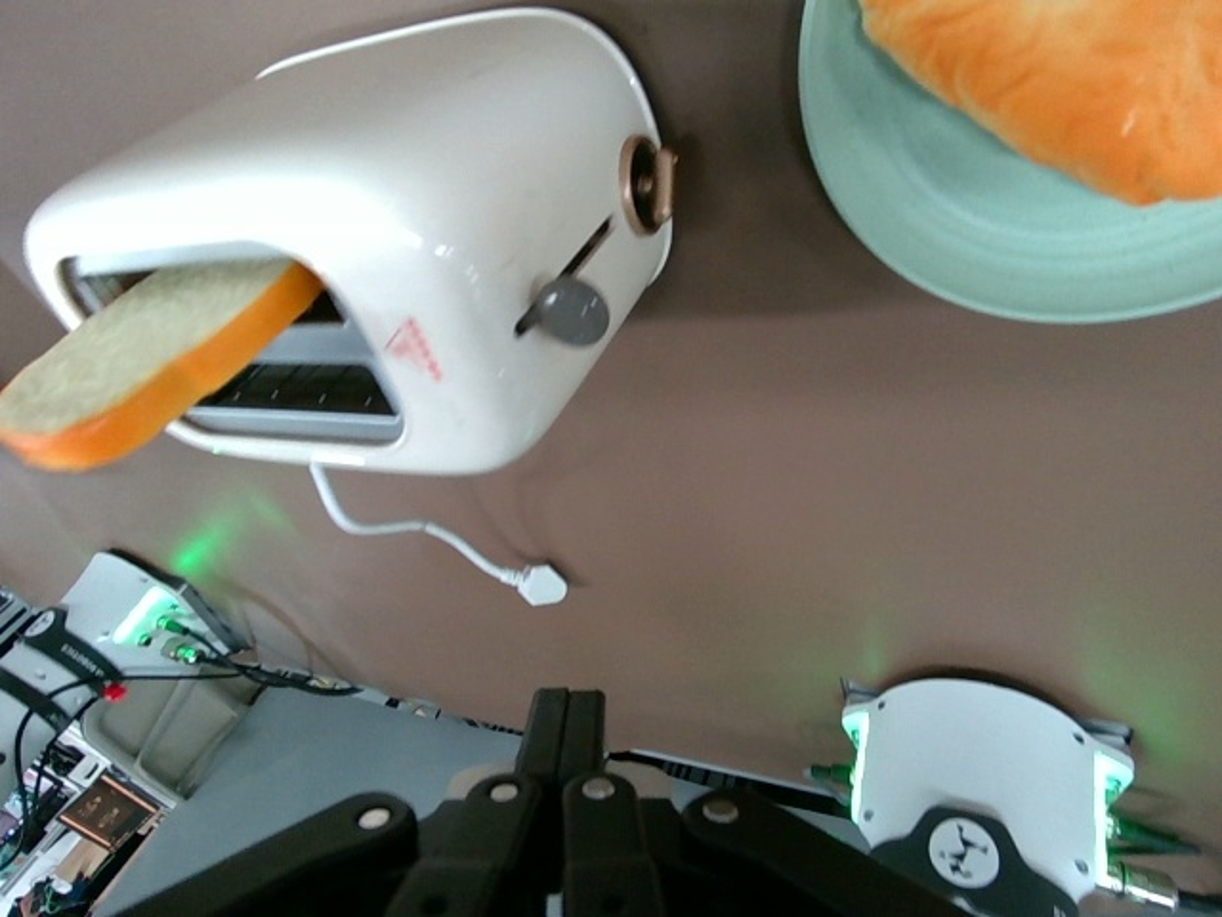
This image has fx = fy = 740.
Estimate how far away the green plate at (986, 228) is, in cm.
28.3
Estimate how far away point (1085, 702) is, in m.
0.484
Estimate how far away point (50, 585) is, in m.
1.253
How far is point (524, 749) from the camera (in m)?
0.124
